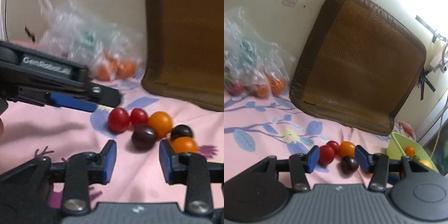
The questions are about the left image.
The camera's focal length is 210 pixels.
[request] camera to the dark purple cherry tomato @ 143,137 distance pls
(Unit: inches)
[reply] 9.0 inches or so.
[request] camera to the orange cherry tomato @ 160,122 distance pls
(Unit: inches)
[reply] 9.5 inches or so.
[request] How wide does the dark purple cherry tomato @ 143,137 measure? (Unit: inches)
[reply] I'd estimate 1.1 inches.
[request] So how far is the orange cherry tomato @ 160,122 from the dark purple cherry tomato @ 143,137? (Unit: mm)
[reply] roughly 29 millimetres
